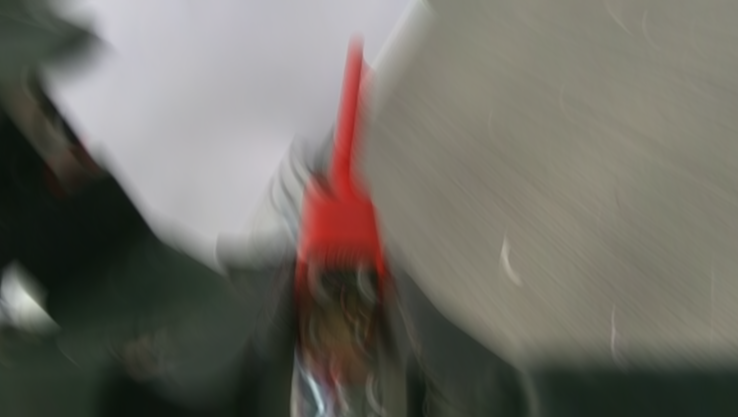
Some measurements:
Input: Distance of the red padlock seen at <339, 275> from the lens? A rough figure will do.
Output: ~12 centimetres
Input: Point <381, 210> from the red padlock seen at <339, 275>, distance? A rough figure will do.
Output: ~46 centimetres
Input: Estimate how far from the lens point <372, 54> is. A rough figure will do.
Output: ~72 centimetres
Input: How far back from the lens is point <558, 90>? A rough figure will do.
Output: ~43 centimetres
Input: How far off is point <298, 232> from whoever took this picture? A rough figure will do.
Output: ~69 centimetres
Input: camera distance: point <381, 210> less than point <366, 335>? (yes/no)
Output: no
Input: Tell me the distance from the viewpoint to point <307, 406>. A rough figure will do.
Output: ~56 centimetres
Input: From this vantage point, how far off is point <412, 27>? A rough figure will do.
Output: ~64 centimetres
